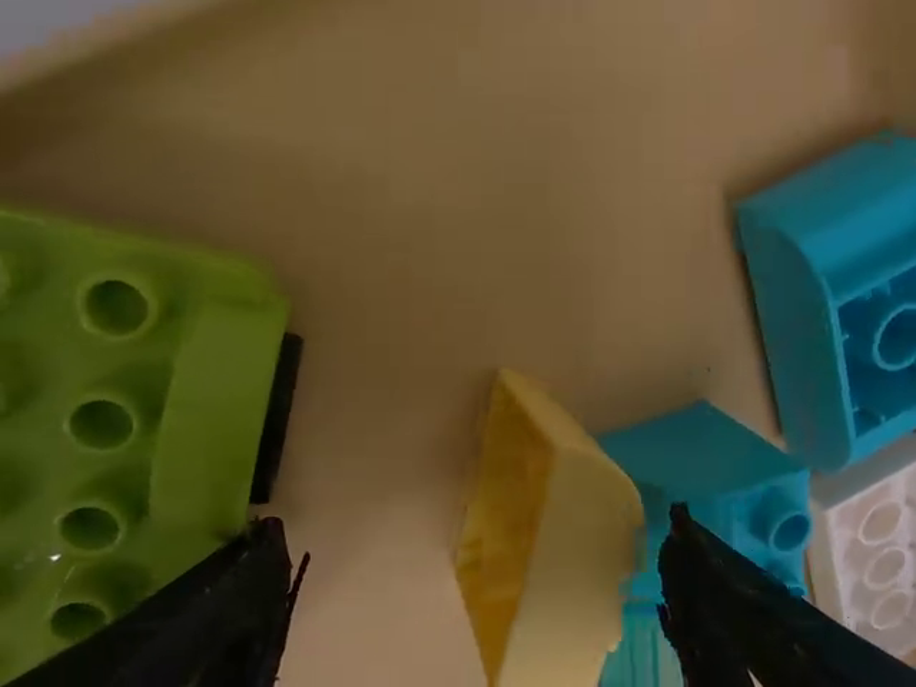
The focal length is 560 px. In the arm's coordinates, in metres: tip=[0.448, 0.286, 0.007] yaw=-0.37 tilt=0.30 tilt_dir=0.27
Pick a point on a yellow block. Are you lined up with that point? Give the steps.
Yellow block: pixel (564, 551)
Where the gripper would land: (472, 549)
Gap right in the picture ≈ 0.011 m
Gap up in the picture ≈ 0.007 m
Picture right, in the arm's axes = (cos(yaw), sin(yaw)) = (cos(-0.37), sin(-0.37)) = (0.932, -0.362)
Picture up, in the arm's axes = (-sin(yaw), cos(yaw)) = (0.362, 0.932)
Move = gap right × picture right + gap up × picture up = 0.011 × (0.932, -0.362) + 0.007 × (0.362, 0.932) = (0.013, 0.003) m
New position = tip + move = (0.448, 0.286) + (0.013, 0.003) = (0.461, 0.289) m
Distance to move = √(0.013² + 0.003²) = 0.013 m
Lined up (within 0.02 m)? 0.013 < 0.02, so yes
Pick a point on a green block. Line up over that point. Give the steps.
Green block: pixel (216, 417)
Where the gripper would land: (472, 549)
Gap right in the picture ≈ -0.037 m
Gap up in the picture ≈ 0.029 m
Picture right, in the arm's axes = (cos(yaw), sin(yaw)) = (cos(-0.37), sin(-0.37)) = (0.932, -0.362)
Picture up, in the arm's axes = (-sin(yaw), cos(yaw)) = (0.362, 0.932)
Move = gap right × picture right + gap up × picture up = -0.037 × (0.932, -0.362) + 0.029 × (0.362, 0.932) = (-0.024, 0.040) m
New position = tip + move = (0.448, 0.286) + (-0.024, 0.040) = (0.424, 0.326) m
Distance to move = √((-0.024)² + 0.040²) = 0.047 m
Lined up already (within 0.02 m)? 0.047 ≥ 0.02, so no
